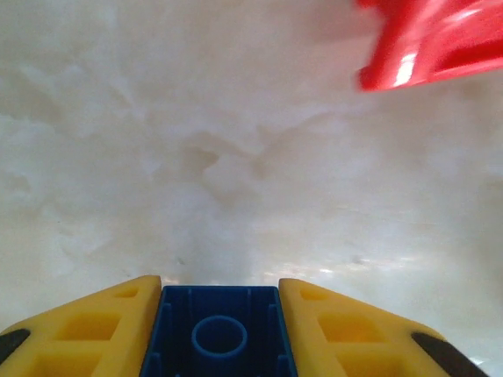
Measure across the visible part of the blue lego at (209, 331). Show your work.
Real span ≈ 2.8 cm
Opposite edges: (153, 331), (285, 331)
Apparent span = 285 - 153 = 132 px
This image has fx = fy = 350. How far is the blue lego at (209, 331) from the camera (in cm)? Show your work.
Depth = focal length × real span / apparent span = 350 × 2.8 / 132 = 7.4 cm
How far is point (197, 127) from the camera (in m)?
0.120
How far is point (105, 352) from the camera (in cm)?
5.7
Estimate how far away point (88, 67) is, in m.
0.115
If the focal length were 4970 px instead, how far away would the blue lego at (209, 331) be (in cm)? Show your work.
Depth = focal length × real span / apparent span = 4970 × 2.8 / 132 = 105.4 cm
